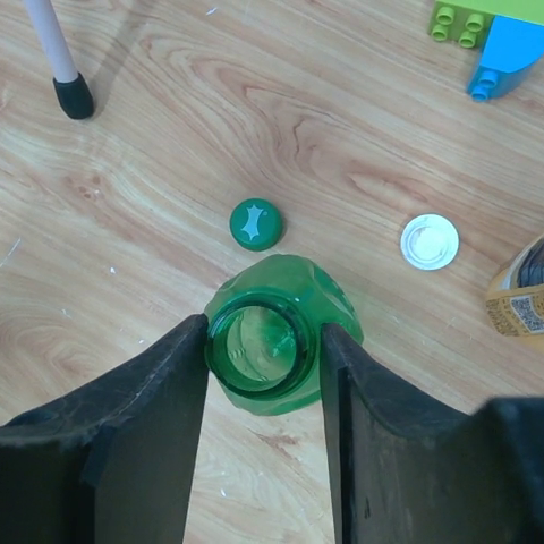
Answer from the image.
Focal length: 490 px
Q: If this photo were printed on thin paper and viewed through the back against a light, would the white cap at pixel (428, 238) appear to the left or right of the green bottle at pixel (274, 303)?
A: left
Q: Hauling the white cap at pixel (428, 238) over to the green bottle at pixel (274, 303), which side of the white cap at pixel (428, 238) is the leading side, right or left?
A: left
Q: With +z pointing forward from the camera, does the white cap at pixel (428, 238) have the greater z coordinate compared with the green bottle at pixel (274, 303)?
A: yes
